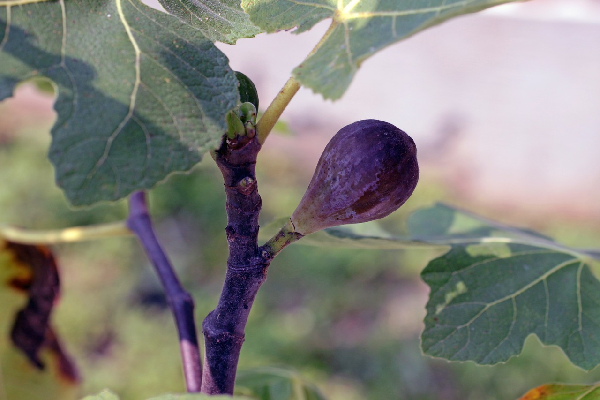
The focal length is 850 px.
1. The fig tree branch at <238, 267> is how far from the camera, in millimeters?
297
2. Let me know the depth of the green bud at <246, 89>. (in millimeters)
312
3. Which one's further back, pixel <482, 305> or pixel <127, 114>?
pixel <482, 305>
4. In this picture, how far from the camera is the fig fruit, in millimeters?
295
